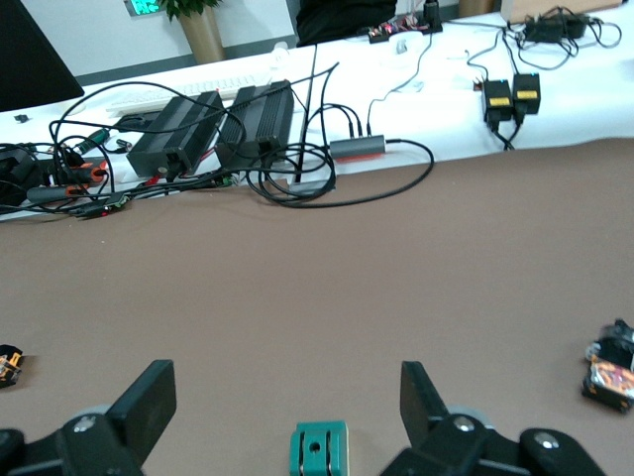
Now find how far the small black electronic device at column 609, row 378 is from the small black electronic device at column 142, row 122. 0.989 m.
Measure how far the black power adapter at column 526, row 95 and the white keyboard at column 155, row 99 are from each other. 0.852 m.
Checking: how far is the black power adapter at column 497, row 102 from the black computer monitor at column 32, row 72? 0.831 m.
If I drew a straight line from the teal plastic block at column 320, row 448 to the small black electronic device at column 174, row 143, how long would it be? 0.606 m.
